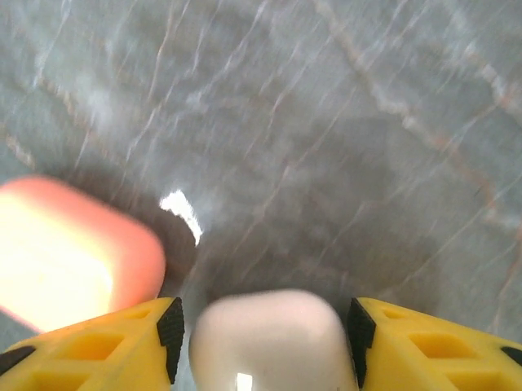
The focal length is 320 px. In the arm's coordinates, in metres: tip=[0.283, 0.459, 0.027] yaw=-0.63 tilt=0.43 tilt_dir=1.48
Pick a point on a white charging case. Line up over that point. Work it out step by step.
White charging case: pixel (267, 346)
Spot straight below the gripper: (265, 312)
Offset right in the image ≈ 0.003 m
Offset up in the image ≈ -0.003 m
Image right, in the arm's axes = (cos(yaw), sin(yaw)) = (cos(-0.63), sin(-0.63)) = (0.808, -0.589)
Image up, in the arm's axes = (-sin(yaw), cos(yaw)) = (0.589, 0.808)
Move = offset right × image right + offset up × image up = 0.003 × (0.808, -0.589) + (-0.003) × (0.589, 0.808) = (0.001, -0.004) m
Target = tip + move = (0.283, 0.459) + (0.001, -0.004) = (0.284, 0.455) m
Length of the move = √(0.001² + (-0.004)²) = 0.004 m
Lined up before moving (within 0.02 m)? 0.004 < 0.02, so yes
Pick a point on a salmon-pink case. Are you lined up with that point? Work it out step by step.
Salmon-pink case: pixel (69, 248)
Spot straight below the gripper: (265, 312)
Offset right in the image ≈ -0.053 m
Offset up in the image ≈ 0.020 m
Image right, in the arm's axes = (cos(yaw), sin(yaw)) = (cos(-0.63), sin(-0.63)) = (0.808, -0.589)
Image up, in the arm's axes = (-sin(yaw), cos(yaw)) = (0.589, 0.808)
Move = offset right × image right + offset up × image up = -0.053 × (0.808, -0.589) + 0.020 × (0.589, 0.808) = (-0.031, 0.047) m
Target = tip + move = (0.283, 0.459) + (-0.031, 0.047) = (0.252, 0.506) m
Length of the move = √((-0.031)² + 0.047²) = 0.056 m
Lined up (within 0.02 m)? 0.056 ≥ 0.02, so no
